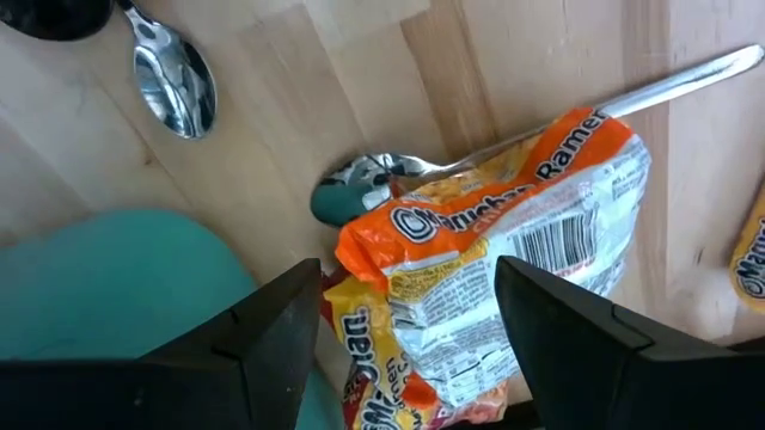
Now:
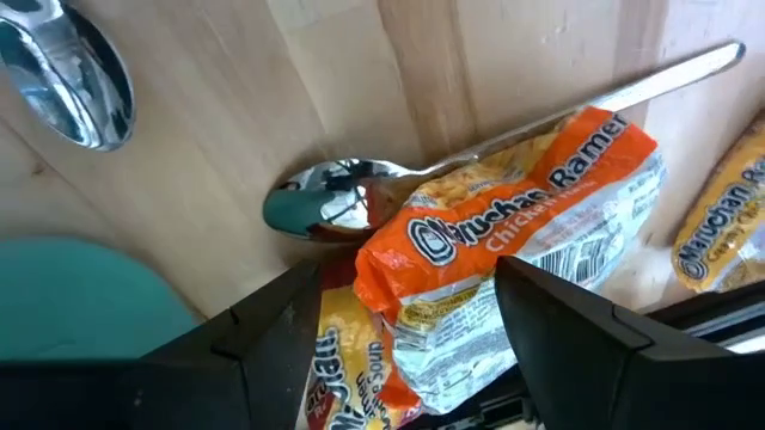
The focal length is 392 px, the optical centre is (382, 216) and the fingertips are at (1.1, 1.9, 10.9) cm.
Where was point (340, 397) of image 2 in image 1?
[370, 379]
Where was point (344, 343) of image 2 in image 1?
[375, 324]
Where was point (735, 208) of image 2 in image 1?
out of view
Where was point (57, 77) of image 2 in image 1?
[166, 80]
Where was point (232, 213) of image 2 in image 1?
[286, 204]
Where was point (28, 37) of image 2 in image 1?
[153, 56]
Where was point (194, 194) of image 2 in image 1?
[257, 184]
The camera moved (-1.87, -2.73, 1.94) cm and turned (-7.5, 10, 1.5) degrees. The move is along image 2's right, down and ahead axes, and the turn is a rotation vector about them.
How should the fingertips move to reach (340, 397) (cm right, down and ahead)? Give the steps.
In image 1: (370, 379)
Lens distortion: small
Without the rotation = (370, 379) rotated by (7.5, -10, -1.5) degrees = (306, 325)
Disparity in y = 325 - 397 = -72 px
Pixels from centre = 325 - 216 = 109 px
Depth = (focal length * move down - pixels from centre * move ahead) / disparity = (392 * (-2.73) - 109 * 1.94) / (-72) = (-1070.16 - 211.46) / (-72) = -1281.62 / (-72) = 17.8 cm
Right of the camera = (x - centre x) * depth / focal length = (340 - 382) * 17.8 / 392 = -1.9 cm
Down from the camera = (y - centre y) * depth / focal length = (397 - 216) * 17.8 / 392 = 8.2 cm
Offset = (right, down, depth) - fingertips = (-1.9, 8.2, 17.8) - (1.1, 1.9, 10.9) = (-3.0, 6.3, 6.9) cm
Is that point where the fingertips would close? no
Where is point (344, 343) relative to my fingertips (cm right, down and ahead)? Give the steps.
In image 1: (375, 324)
Lens distortion: small
Without the rotation = (375, 324) rotated by (7.5, -10, -1.5) degrees = (309, 273)
Disparity in y = 273 - 343 = -70 px
Pixels from centre = 273 - 216 = 57 px
Depth = (focal length * move down - pixels from centre * move ahead) / disparity = (392 * (-2.73) - 57 * 1.94) / (-70) = (-1070.16 - 110.58) / (-70) = -1180.74 / (-70) = 16.9 cm
Right of the camera = (x - centre x) * depth / focal length = (344 - 382) * 16.9 / 392 = -1.6 cm
Down from the camera = (y - centre y) * depth / focal length = (343 - 216) * 16.9 / 392 = 5.5 cm
Offset = (right, down, depth) - fingertips = (-1.6, 5.5, 16.9) - (1.1, 1.9, 10.9) = (-2.7, 3.6, 6.0) cm
Is that point where the fingertips would close? no
